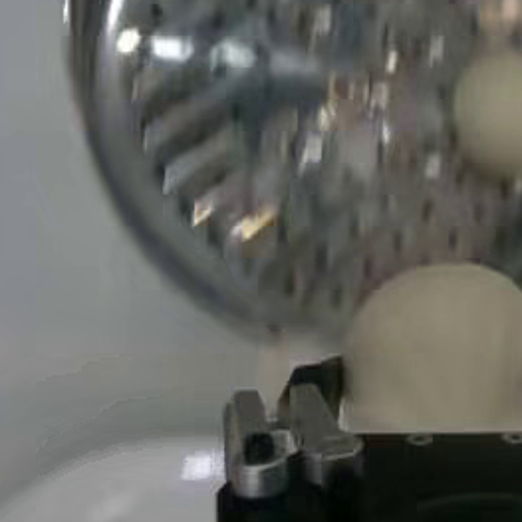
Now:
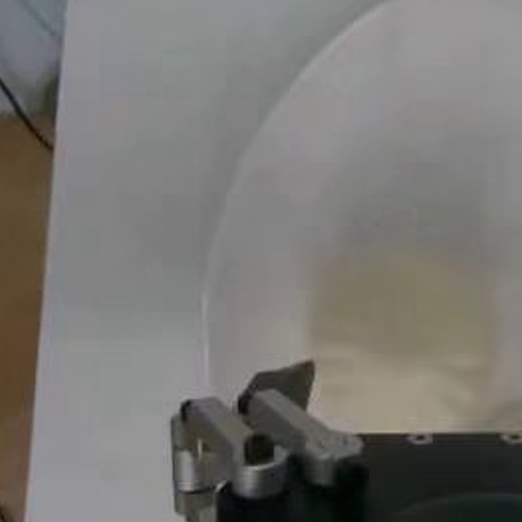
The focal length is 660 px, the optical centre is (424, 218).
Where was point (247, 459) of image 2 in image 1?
on the gripper
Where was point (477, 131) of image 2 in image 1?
out of view
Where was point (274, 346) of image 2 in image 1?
out of view
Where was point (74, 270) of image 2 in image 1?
out of view
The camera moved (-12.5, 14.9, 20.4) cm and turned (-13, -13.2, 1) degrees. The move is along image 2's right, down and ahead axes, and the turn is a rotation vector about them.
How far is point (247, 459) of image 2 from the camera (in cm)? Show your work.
Same point in image 1: it moves with the camera, so can't triangulate
Depth ~ 14.6 cm
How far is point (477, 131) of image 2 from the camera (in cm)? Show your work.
Same point in image 1: out of view, so can't triangulate
Depth ~ 29.1 cm
